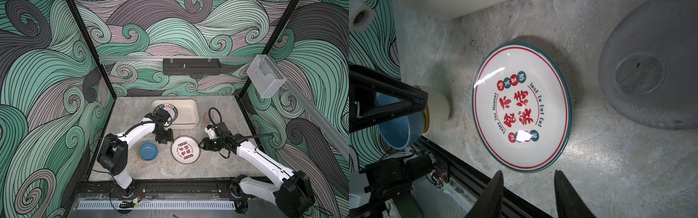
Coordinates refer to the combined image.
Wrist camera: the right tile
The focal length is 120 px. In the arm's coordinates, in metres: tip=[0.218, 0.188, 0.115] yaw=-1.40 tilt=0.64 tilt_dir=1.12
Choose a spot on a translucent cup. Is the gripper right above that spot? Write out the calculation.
Translucent cup: at (650, 75)
Spot straight below the gripper: (560, 140)
Error right in the image ≈ 0.090 m
Error up in the image ≈ 0.077 m
Image right, in the arm's axes = (cos(yaw), sin(yaw)) = (cos(-1.40), sin(-1.40)) = (0.170, -0.985)
Image up, in the arm's axes = (-sin(yaw), cos(yaw)) = (0.985, 0.170)
Move = error right * image right + error up * image up = 0.090 * (0.170, -0.985) + 0.077 * (0.985, 0.170) = (0.091, -0.076) m
Goal = tip + move = (0.218, 0.188) + (0.091, -0.076) = (0.309, 0.112) m
Length of the move = sqrt(0.091^2 + (-0.076)^2) = 0.119 m
Lined up (within 0.02 m)? 0.119 >= 0.02, so no
